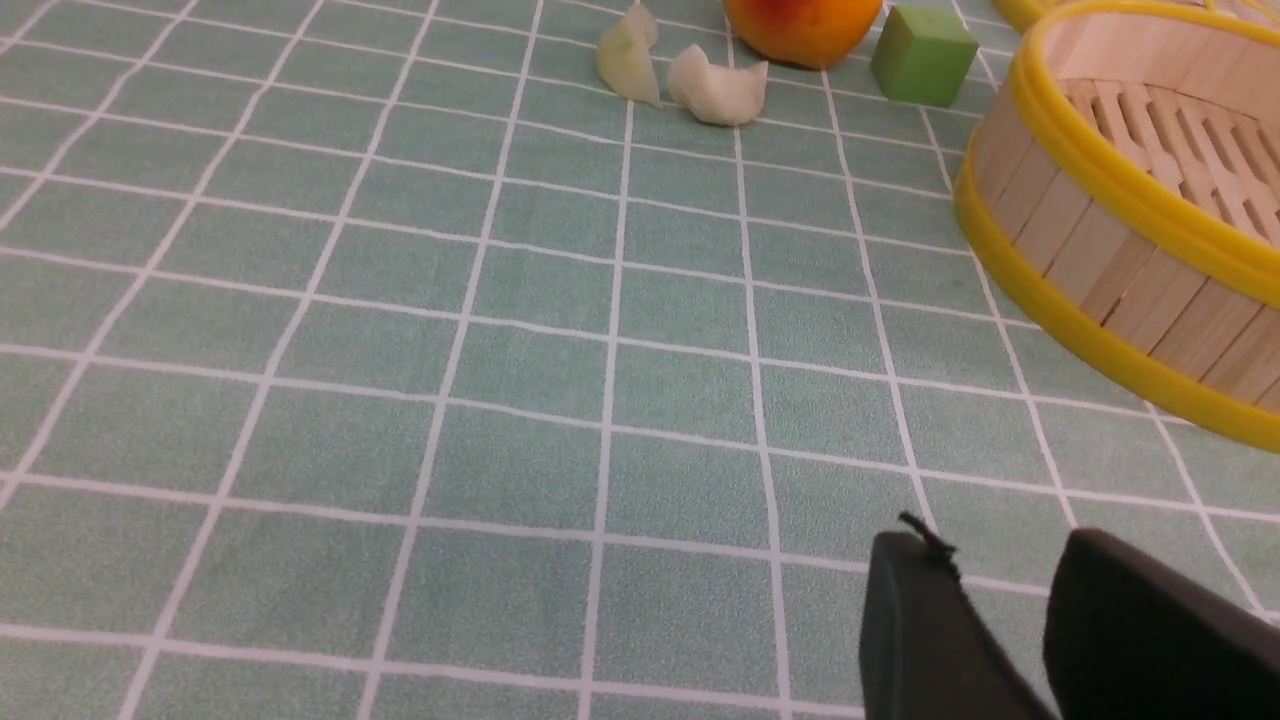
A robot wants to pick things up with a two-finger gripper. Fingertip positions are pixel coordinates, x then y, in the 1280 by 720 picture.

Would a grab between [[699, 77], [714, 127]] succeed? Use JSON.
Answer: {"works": true}

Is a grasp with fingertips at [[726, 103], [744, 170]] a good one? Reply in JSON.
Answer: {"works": false, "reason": "finger_hits_object"}

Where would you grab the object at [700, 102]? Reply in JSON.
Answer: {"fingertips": [[682, 122], [775, 83]]}

